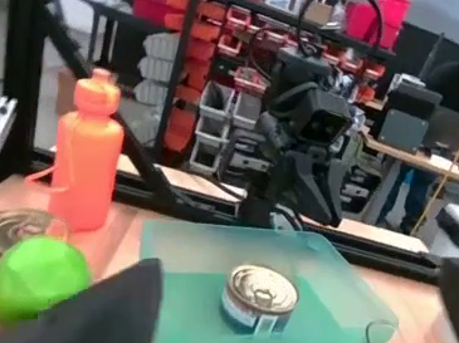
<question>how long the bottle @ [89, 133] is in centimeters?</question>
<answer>19.5 cm.</answer>
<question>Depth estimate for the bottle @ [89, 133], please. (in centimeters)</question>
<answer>45.3 cm.</answer>
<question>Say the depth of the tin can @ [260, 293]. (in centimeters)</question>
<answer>44.1 cm.</answer>
